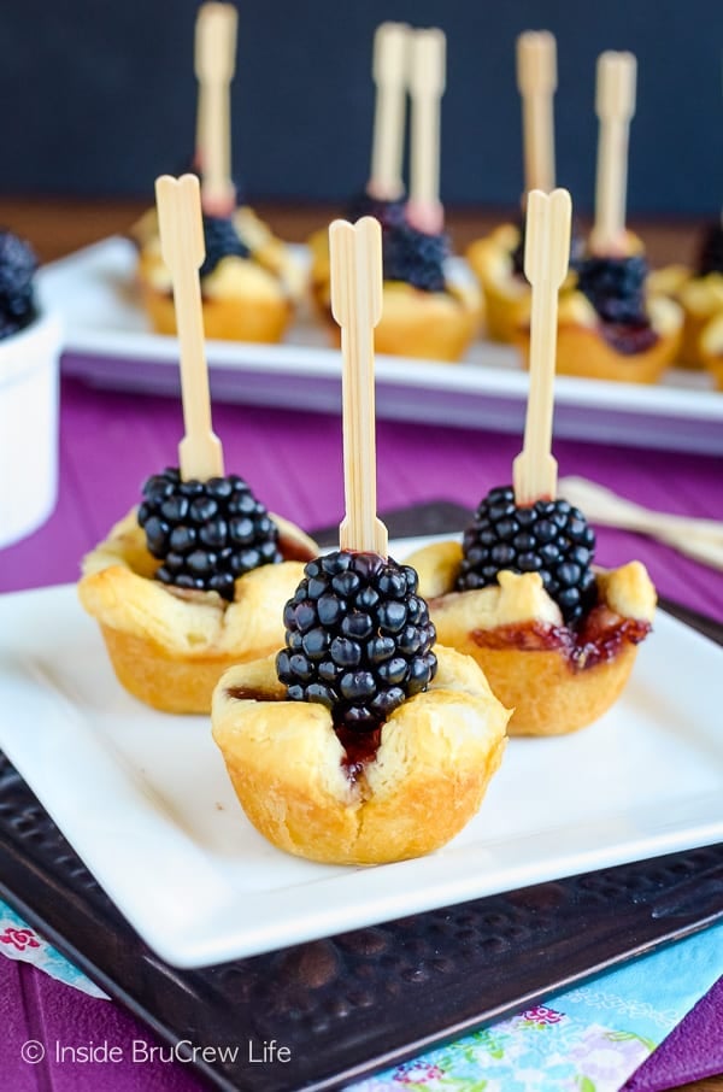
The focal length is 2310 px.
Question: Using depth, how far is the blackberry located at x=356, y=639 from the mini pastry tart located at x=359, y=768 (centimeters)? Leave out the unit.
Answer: 2.1

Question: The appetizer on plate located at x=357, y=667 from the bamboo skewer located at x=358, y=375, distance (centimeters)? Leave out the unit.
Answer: 4.7

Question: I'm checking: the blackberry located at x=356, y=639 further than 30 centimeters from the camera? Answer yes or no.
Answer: Yes

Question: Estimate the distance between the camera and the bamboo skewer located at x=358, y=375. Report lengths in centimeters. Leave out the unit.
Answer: 37.3

